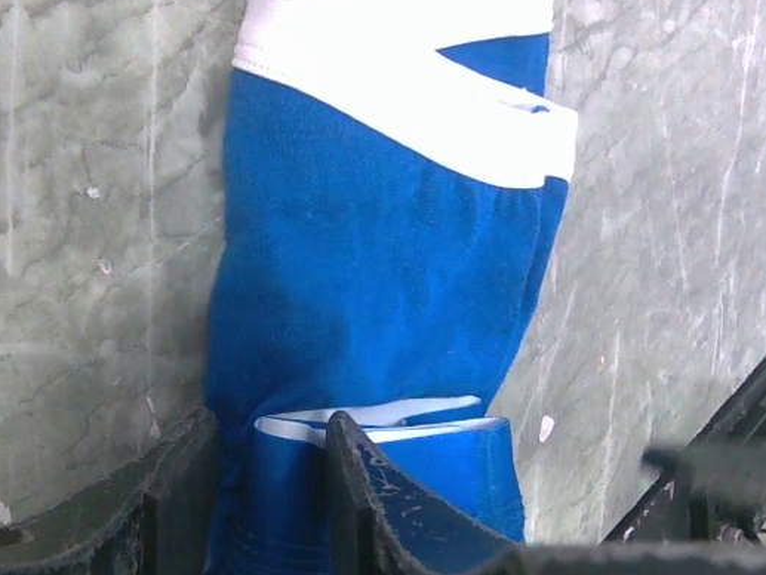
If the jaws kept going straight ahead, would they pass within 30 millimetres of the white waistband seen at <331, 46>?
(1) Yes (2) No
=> 2
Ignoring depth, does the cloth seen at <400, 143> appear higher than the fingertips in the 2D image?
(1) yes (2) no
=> 1
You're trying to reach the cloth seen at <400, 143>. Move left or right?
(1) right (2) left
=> 1
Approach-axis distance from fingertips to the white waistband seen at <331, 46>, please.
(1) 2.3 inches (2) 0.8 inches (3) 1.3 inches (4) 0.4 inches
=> 1
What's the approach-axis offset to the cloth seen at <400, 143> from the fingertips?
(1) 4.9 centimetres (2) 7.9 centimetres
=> 1
